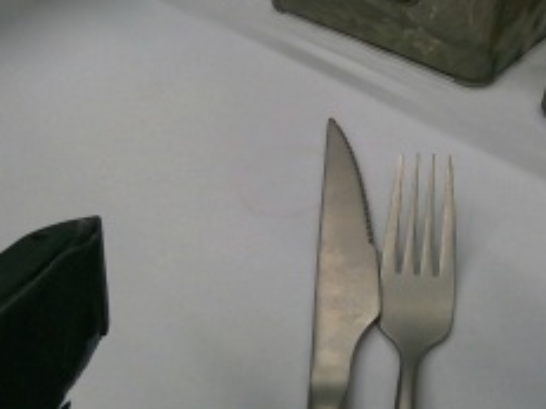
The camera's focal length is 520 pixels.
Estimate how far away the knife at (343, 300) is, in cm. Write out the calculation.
True size ≈ 2.0 cm
Opposite edges: (314, 298), (378, 303)
Size in pixels = √((378 - 314)² + (303 - 298)²) = 64 px
Distance from the camera = focal length · true size / size in pixels = 520 · 2.0 / 64 = 16.2 cm
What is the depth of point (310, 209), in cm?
19.3
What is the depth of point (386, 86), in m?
0.237
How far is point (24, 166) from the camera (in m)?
0.238
